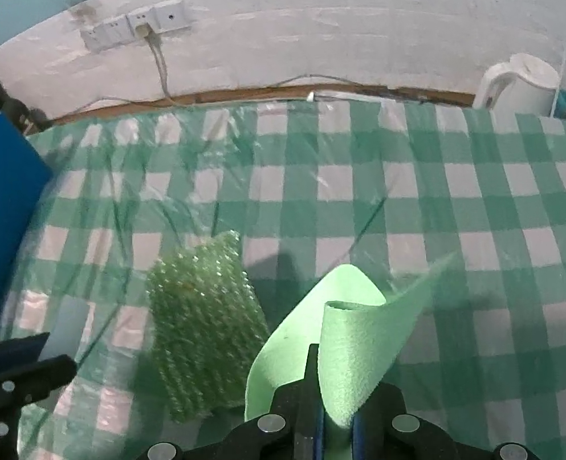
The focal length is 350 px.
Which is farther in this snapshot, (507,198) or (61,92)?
(61,92)

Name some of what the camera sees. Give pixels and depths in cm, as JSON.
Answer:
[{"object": "white kettle", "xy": [521, 81], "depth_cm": 53.0}, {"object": "light green foam sheet", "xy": [350, 320], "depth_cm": 9.3}]

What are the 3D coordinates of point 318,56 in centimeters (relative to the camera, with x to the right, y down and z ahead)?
(7.4, -43.4, 79.9)

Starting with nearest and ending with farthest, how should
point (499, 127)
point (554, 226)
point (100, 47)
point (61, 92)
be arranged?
point (554, 226), point (499, 127), point (100, 47), point (61, 92)

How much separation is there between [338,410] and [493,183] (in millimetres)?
273

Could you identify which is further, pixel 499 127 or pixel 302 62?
pixel 302 62

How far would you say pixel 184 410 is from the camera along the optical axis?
7.07 inches

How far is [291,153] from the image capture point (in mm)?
317

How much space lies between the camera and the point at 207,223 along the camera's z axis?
0.297 meters

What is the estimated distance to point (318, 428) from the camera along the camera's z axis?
0.075 meters

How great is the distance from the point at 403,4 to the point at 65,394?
86.4 centimetres

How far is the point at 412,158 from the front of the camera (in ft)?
0.971

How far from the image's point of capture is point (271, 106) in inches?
13.08

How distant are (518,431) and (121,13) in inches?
42.25

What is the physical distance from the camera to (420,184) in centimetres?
28.6

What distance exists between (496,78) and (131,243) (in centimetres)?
67.6

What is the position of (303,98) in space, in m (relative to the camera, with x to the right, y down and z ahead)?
(0.046, -0.353, 0.902)

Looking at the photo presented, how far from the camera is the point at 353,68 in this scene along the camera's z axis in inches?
32.00
